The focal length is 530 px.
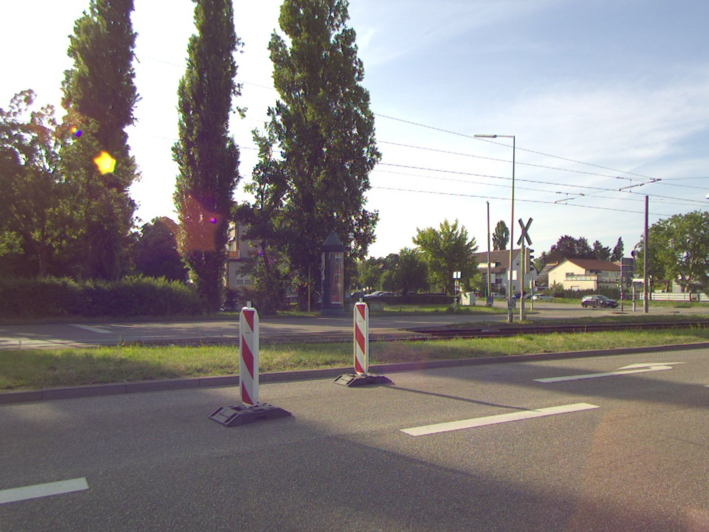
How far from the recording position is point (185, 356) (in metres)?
8.53

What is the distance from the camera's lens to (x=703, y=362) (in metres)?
10.7

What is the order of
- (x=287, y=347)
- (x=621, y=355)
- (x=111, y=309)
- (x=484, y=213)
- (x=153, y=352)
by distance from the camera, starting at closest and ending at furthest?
(x=153, y=352), (x=287, y=347), (x=621, y=355), (x=111, y=309), (x=484, y=213)

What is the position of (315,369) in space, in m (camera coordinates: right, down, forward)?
(-0.64, 1.59, 8.39)

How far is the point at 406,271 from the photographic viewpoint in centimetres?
6199

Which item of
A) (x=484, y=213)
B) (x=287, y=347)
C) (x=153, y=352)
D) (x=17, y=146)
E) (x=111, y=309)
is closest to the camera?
(x=153, y=352)

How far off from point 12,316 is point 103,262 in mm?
17320

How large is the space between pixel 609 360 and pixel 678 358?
1.76 metres

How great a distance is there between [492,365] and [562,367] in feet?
4.07

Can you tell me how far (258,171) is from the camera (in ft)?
129

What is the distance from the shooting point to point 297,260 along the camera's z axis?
41.0 metres

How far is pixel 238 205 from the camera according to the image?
130ft

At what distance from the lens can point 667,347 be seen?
43.1 ft

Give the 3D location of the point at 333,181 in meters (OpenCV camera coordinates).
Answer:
(-1.67, -6.09, 39.66)

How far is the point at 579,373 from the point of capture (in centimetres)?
896

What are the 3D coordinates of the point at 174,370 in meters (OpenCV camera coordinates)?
(-2.60, 1.44, 7.37)

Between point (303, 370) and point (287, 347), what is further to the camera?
point (287, 347)

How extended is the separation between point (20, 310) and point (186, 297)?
8.15m

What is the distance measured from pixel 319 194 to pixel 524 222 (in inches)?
687

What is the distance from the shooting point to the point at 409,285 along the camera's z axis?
64.4 meters

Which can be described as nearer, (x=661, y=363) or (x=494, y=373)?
(x=494, y=373)

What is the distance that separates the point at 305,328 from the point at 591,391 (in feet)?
40.6

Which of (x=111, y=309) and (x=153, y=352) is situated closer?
(x=153, y=352)
